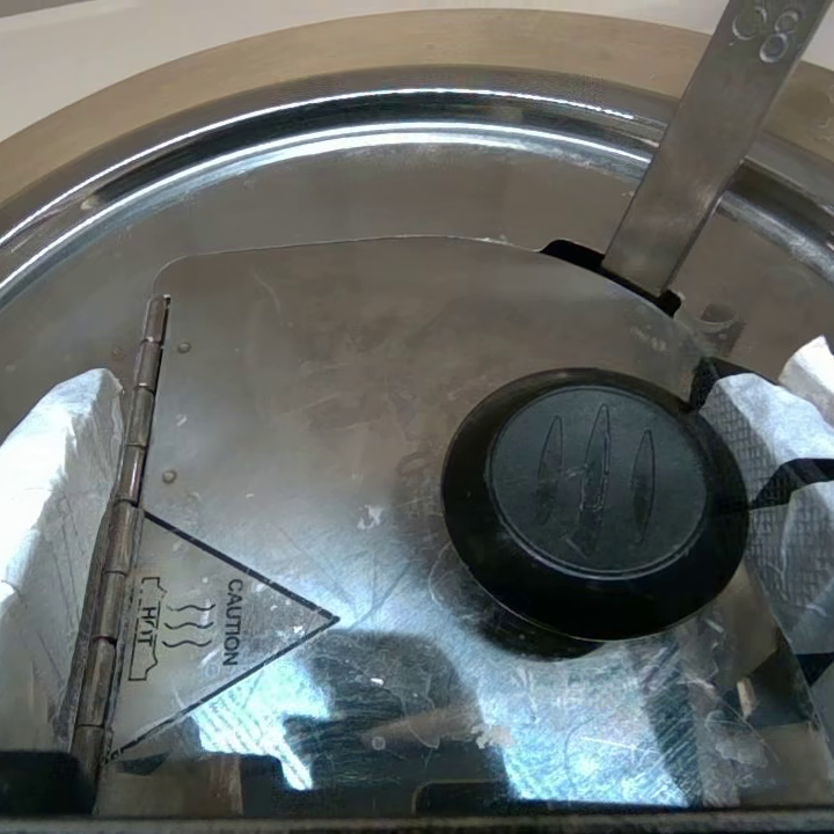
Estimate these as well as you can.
1. How broad is the black knob?
(A) 2.2 cm
(B) 7.5 cm
(C) 4.1 cm
C
2. Estimate the camera's range to the triangular warning sticker.
(A) 11.7 cm
(B) 67.3 cm
(C) 21.0 cm
(D) 37.6 cm
A
3. what is distance between the triangular warning sticker @ column 219, row 621 and the black knob @ column 594, row 496
(A) 3.2 cm
(B) 11.3 cm
(C) 6.0 cm
(D) 21.1 cm
C
